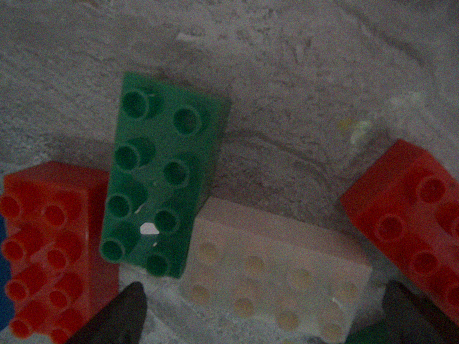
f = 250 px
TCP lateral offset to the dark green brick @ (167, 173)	left by 1.2 inches
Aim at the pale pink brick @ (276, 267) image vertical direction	up
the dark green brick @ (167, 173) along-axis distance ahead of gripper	0.3 inches
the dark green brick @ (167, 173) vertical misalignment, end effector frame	up by 1.8 inches
